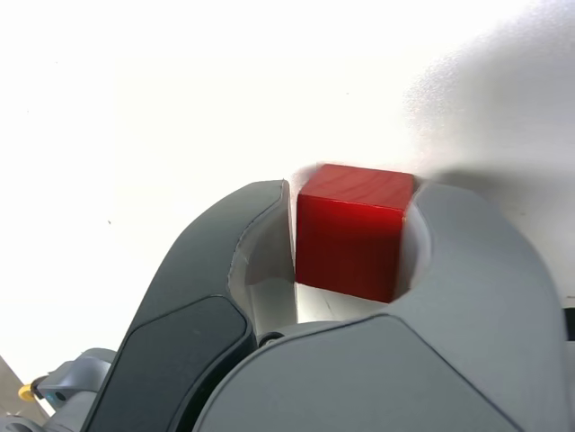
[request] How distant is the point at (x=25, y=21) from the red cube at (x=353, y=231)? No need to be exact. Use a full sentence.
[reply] distance from the red cube at (x=353, y=231) to the point at (x=25, y=21) is roughly 0.20 metres
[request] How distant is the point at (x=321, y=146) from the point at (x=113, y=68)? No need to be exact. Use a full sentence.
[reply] distance from the point at (x=113, y=68) to the point at (x=321, y=146) is roughly 0.12 metres
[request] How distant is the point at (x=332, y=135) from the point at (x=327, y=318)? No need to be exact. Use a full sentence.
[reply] distance from the point at (x=327, y=318) to the point at (x=332, y=135) is roughly 0.10 metres
